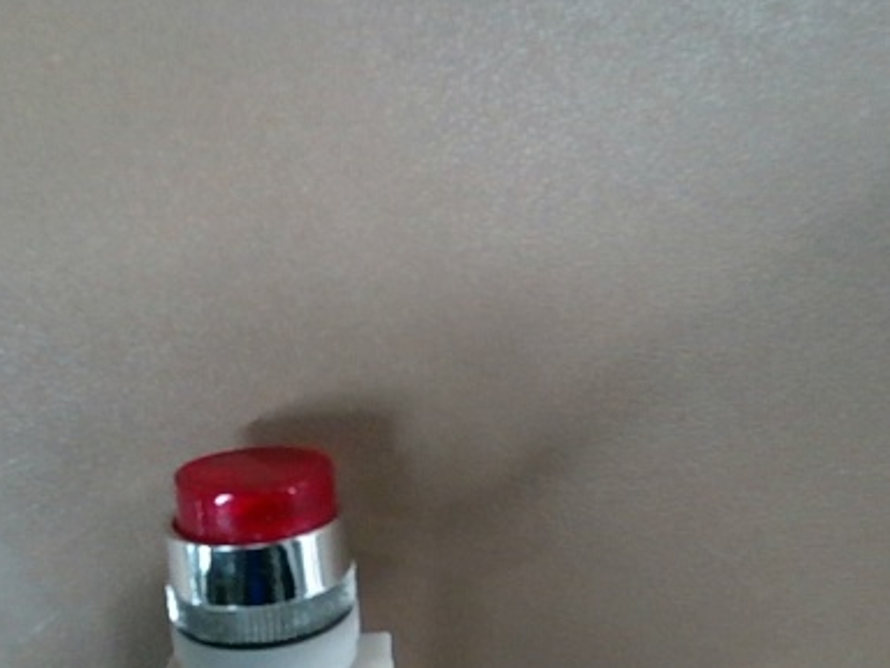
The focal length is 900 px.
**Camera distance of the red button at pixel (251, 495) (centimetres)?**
12.0

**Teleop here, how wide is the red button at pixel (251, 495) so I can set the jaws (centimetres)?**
2.2

